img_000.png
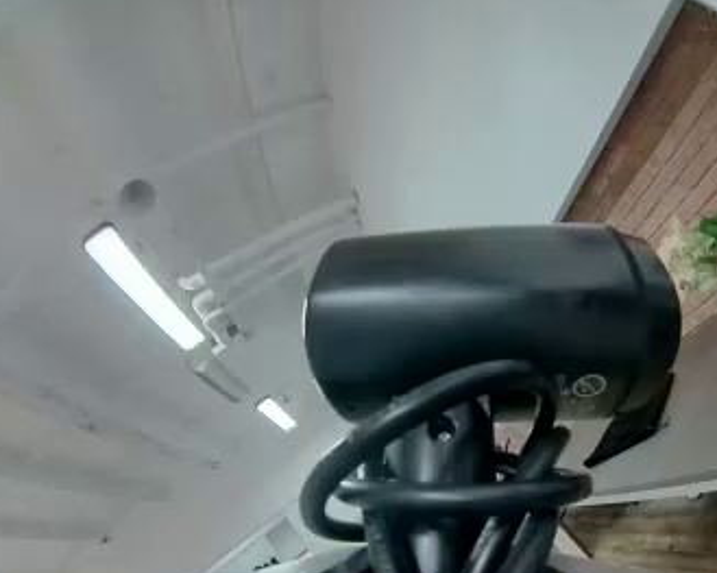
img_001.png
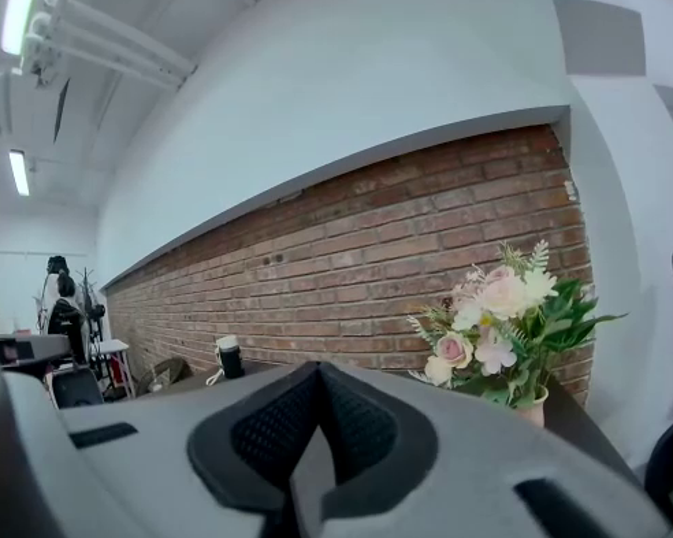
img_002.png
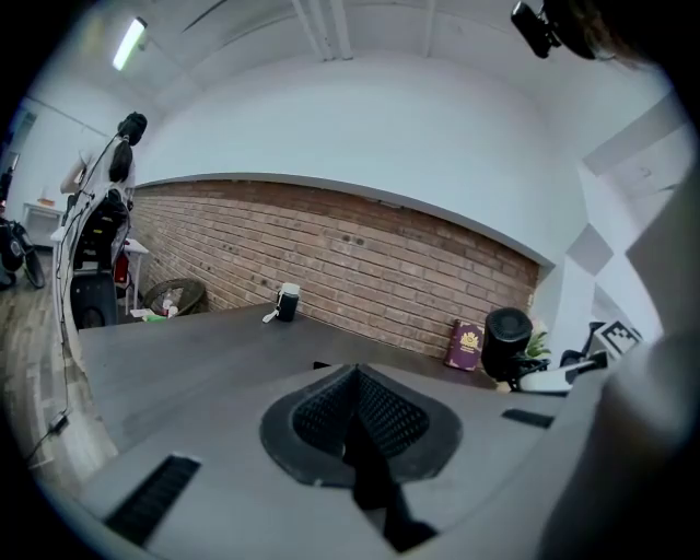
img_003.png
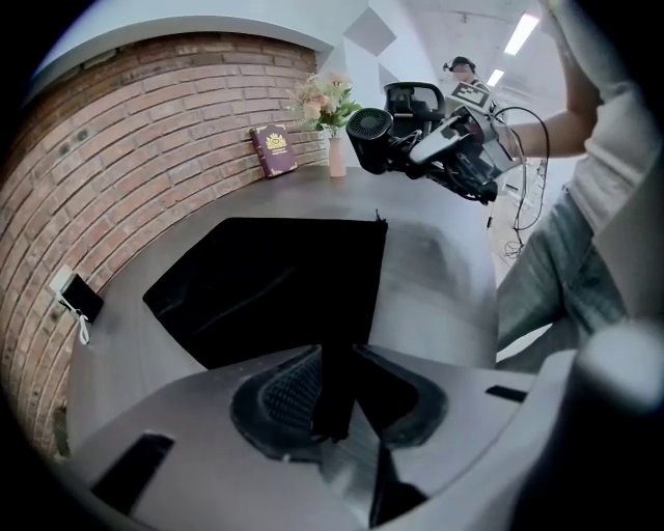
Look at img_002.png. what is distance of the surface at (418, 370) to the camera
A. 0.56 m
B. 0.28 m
A
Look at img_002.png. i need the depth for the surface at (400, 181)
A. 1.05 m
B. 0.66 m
B
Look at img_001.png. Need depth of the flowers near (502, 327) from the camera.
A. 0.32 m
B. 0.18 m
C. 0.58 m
B
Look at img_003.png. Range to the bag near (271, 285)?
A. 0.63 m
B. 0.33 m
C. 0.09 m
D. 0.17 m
D
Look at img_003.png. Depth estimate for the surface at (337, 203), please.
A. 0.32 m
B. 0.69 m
A
